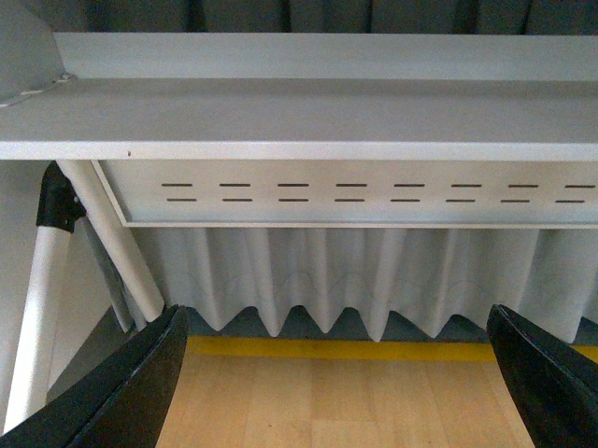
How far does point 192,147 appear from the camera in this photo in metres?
0.395

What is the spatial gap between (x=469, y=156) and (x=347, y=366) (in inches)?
21.11

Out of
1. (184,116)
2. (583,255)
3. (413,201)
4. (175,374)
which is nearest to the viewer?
(175,374)

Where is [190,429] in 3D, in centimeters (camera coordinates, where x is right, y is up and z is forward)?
(-19.3, -35.7, 65.9)

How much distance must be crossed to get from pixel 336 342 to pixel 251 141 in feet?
1.923

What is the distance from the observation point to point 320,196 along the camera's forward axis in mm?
520

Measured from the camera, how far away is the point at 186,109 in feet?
1.524

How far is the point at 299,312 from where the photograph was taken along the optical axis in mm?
804

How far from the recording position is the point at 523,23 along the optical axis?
1.784ft

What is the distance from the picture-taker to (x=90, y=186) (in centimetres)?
47.9

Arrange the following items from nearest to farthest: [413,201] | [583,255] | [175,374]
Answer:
1. [175,374]
2. [413,201]
3. [583,255]

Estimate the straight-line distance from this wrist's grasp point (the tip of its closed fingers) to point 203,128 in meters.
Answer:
0.358

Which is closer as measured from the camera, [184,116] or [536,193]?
[184,116]

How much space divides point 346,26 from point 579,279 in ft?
1.971

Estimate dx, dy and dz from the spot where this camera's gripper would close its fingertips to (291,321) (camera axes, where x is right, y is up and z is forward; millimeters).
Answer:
(-23, -180, 712)

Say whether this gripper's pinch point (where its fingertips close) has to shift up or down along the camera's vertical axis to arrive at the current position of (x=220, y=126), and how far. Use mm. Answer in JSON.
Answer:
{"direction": "up", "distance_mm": 136}

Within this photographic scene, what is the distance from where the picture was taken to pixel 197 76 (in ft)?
1.812

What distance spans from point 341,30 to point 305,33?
5.6 cm

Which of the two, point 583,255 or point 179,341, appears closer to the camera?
point 179,341

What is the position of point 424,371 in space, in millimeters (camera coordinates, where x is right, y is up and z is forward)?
(262, -295, 773)

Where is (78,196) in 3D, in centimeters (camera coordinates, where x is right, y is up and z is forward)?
(-29.5, 4.4, 49.7)

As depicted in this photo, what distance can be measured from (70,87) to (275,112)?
29.6 cm

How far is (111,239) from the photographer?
543mm

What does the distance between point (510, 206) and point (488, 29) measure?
0.865 ft

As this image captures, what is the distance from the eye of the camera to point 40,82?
1.634ft

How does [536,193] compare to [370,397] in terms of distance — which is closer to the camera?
[536,193]

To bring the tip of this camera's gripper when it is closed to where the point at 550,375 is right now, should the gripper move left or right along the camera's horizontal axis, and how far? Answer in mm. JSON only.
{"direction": "right", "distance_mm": 43}
